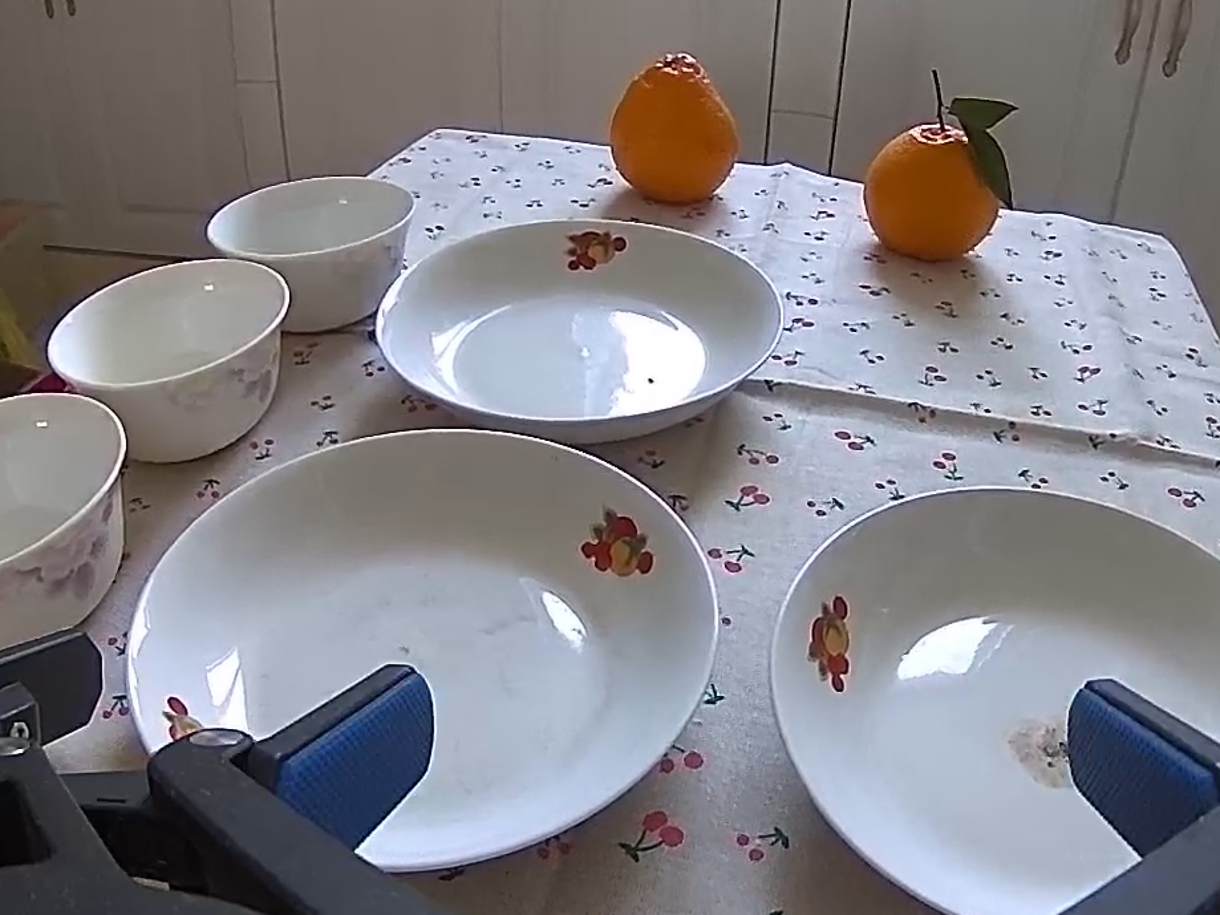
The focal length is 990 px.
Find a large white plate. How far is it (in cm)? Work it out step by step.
Position in the image: (570, 330)
Edges: (376, 332), (779, 332)
Apparent size = 779 - 376 = 403 px
True size ≈ 18.0 cm
Distance from the camera = focal length · true size / apparent size = 990 · 18.0 / 403 = 44.2 cm
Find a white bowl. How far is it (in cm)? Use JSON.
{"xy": [201, 312], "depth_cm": 40.2}
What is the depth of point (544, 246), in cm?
49.9
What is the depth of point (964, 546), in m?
0.341
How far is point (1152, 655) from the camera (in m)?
0.321
